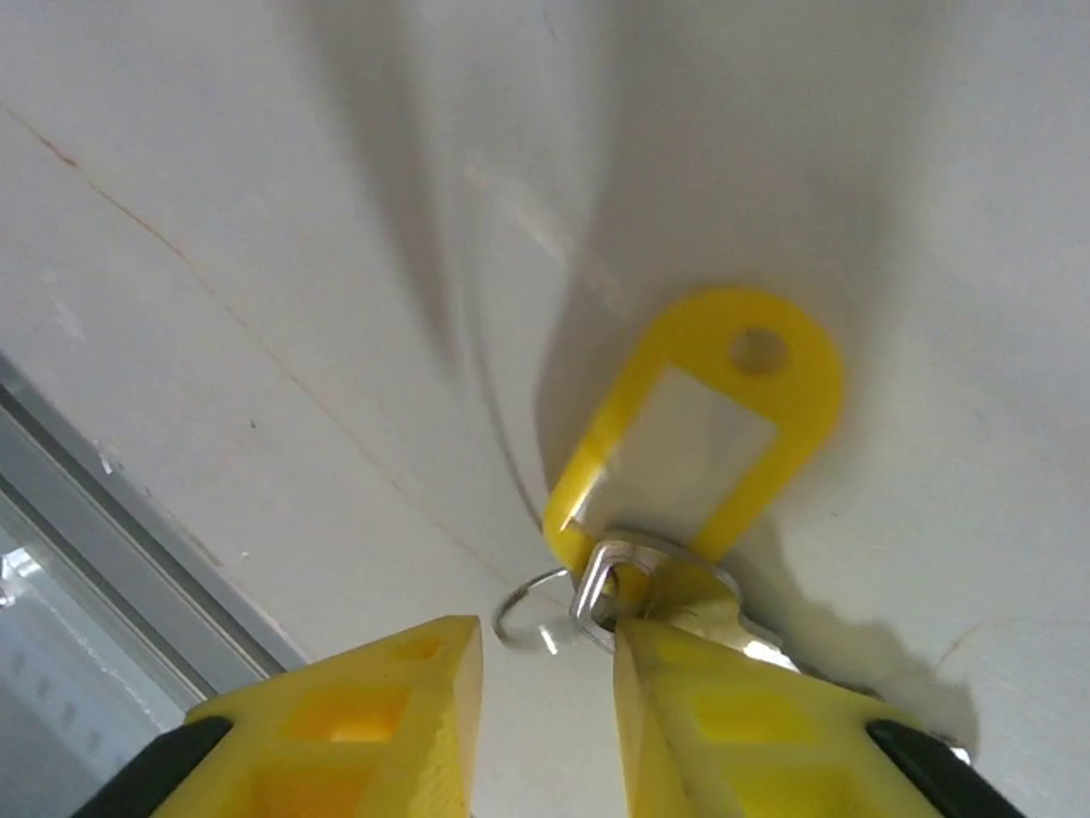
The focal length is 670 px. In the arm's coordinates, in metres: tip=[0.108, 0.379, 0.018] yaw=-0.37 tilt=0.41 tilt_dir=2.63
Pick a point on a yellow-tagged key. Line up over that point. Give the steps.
Yellow-tagged key: at (702, 418)
Spot straight below the gripper: (565, 624)
Gap right in the image ~ 0.017 m
Gap up in the image ~ 0.037 m
Image right, in the arm's axes = (cos(yaw), sin(yaw)) = (cos(-0.37), sin(-0.37)) = (0.932, -0.362)
Image up, in the arm's axes = (-sin(yaw), cos(yaw)) = (0.362, 0.932)
Move = gap right * image right + gap up * image up = 0.017 * (0.932, -0.362) + 0.037 * (0.362, 0.932) = (0.029, 0.028) m
New position = tip + move = (0.108, 0.379) + (0.029, 0.028) = (0.137, 0.407) m
Distance to move = sqrt(0.029**2 + 0.028**2) = 0.040 m
Lined up before the move (within 0.02 m)? 0.040 >= 0.02, so no
